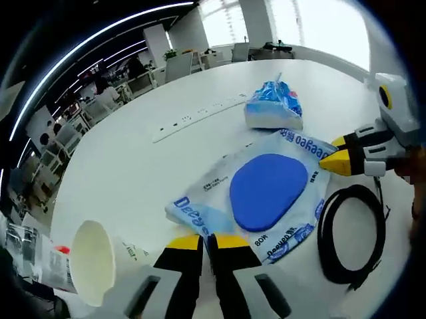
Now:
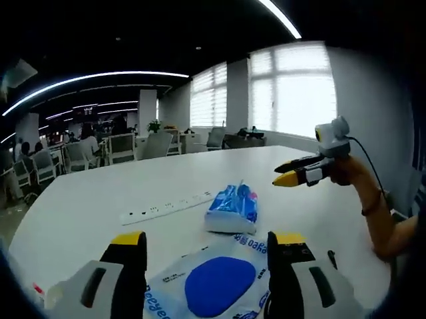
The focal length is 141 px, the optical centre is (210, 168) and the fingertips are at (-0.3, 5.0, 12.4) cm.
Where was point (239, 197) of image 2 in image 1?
[280, 91]
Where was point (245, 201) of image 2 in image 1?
[286, 96]
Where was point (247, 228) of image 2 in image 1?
[293, 122]
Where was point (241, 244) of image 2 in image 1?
[288, 140]
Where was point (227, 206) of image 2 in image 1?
[269, 96]
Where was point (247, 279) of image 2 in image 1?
[299, 182]
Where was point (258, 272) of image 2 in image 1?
[310, 174]
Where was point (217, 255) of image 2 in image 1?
[263, 152]
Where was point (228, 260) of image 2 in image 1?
[276, 158]
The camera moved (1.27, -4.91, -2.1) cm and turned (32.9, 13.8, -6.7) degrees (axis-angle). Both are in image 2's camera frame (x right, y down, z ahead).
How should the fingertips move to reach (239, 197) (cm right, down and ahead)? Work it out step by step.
In image 1: (280, 91)
Lens distortion: too large to triangulate
Estimated depth ≈ 31.1 cm
Right of the camera ≈ 6.6 cm
Down from the camera ≈ 6.6 cm
Offset = (right, down, depth) - fingertips = (6.6, 6.6, 31.1) - (-0.3, 5.0, 12.4) = (6.9, 1.6, 18.7) cm
Is that point where the fingertips would close? no
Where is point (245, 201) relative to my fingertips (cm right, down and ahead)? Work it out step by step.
In image 1: (286, 96)
Lens distortion: too large to triangulate
Estimated depth ≈ 31.7 cm
Right of the camera ≈ 8.0 cm
Down from the camera ≈ 7.5 cm
Offset = (right, down, depth) - fingertips = (8.0, 7.5, 31.7) - (-0.3, 5.0, 12.4) = (8.3, 2.5, 19.3) cm
Is that point where the fingertips would close? no
